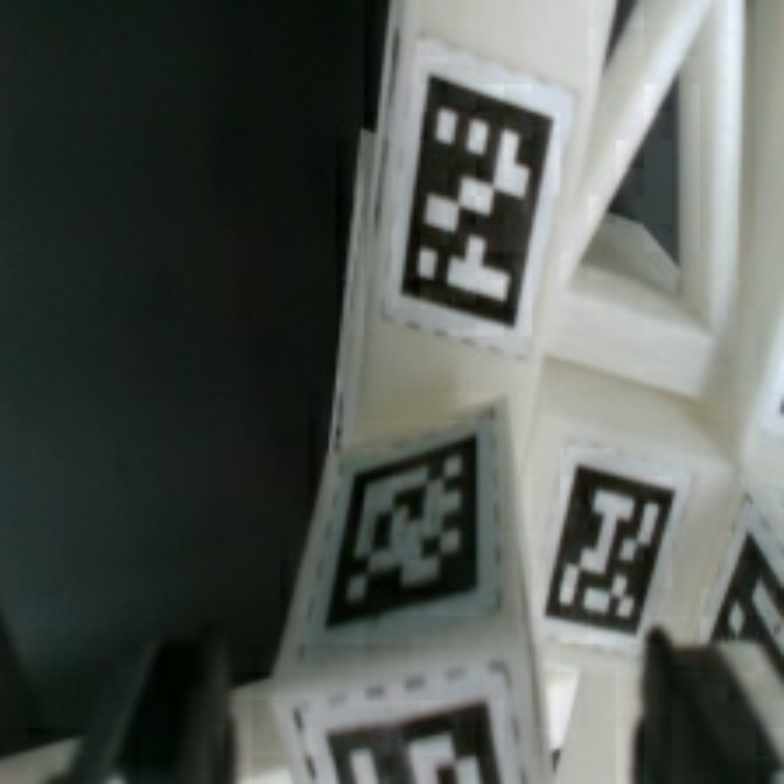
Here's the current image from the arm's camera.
would the black-and-white square tag seen at (481, 145) be more than 1 cm across
Yes

Find the depth of the black-and-white square tag seen at (481, 145). I need it in centimetres. Roughly is fine.
The black-and-white square tag seen at (481, 145) sits about 8 cm away.

